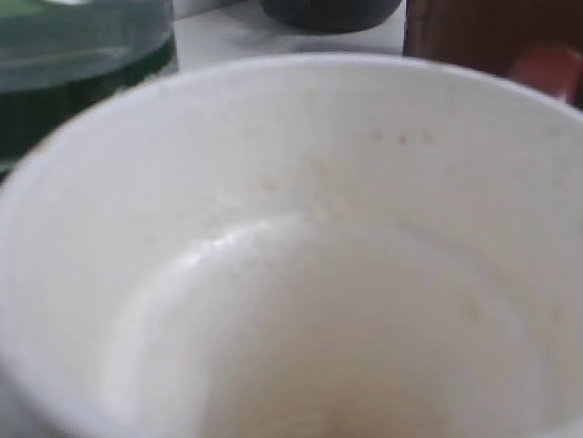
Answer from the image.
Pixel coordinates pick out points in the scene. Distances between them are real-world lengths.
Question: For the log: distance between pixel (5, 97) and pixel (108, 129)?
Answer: ~0.036 m

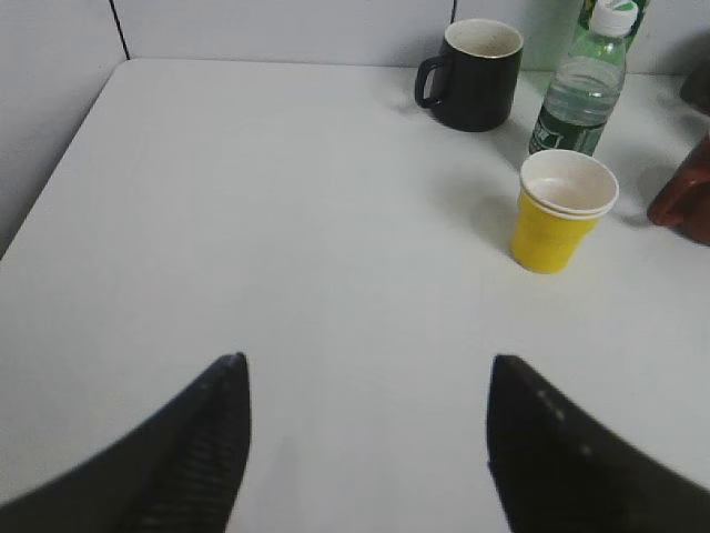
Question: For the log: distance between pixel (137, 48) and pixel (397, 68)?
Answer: ~0.318 m

